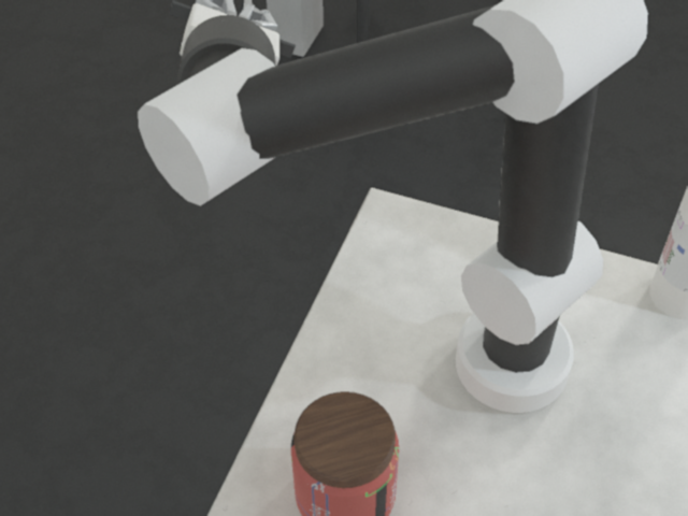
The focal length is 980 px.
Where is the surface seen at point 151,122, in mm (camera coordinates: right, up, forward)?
(-130, 92, 662)

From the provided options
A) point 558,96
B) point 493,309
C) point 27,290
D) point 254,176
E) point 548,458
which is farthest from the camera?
point 254,176

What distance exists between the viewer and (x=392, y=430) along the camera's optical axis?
0.742 meters

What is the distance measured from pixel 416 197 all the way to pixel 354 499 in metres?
1.547

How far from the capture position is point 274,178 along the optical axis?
227.9 centimetres

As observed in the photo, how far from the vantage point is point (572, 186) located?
2.270 ft

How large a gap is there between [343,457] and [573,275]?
0.745 feet

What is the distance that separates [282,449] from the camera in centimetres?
84.4

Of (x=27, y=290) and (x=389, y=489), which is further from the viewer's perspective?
(x=27, y=290)

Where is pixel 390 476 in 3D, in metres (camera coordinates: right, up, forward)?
(0.035, -0.165, 0.744)

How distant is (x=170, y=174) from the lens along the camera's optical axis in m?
0.689

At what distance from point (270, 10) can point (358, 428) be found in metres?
1.904

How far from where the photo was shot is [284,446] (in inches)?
33.32

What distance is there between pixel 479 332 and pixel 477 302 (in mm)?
88

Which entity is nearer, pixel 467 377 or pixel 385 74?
pixel 385 74

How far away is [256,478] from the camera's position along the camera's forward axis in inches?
32.56

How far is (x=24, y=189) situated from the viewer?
7.422ft
